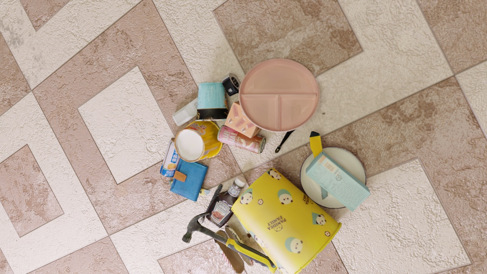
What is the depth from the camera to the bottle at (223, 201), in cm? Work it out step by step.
Edges: (241, 175), (217, 226)
Actual size across the line of sight ≈ 19.0 cm
Size in pixels = √((241 - 217)² + (226 - 175)²) = 56 px
Focal length ≈ 350 px
Depth = focal length × actual size / size in pixels = 350 × 19.0 / 56 = 118.8 cm
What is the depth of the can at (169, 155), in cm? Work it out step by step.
Edges: (173, 138), (161, 174)
Actual size across the line of sight ≈ 13.1 cm
Size in pixels = √((173 - 161)² + (174 - 138)²) = 38 px
Depth = focal length × actual size / size in pixels = 350 × 13.1 / 38 = 120.7 cm
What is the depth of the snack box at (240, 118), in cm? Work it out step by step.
Edges: (232, 103), (256, 134)
Actual size across the line of sight ≈ 12.1 cm
Size in pixels = √((256 - 232)² + (134 - 103)²) = 39 px
Depth = focal length × actual size / size in pixels = 350 × 12.1 / 39 = 108.6 cm
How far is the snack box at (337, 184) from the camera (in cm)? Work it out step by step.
Edges: (311, 161), (362, 202)
Actual size across the line of sight ≈ 18.5 cm
Size in pixels = √((362 - 311)² + (202 - 161)²) = 65 px
Depth = focal length × actual size / size in pixels = 350 × 18.5 / 65 = 99.6 cm
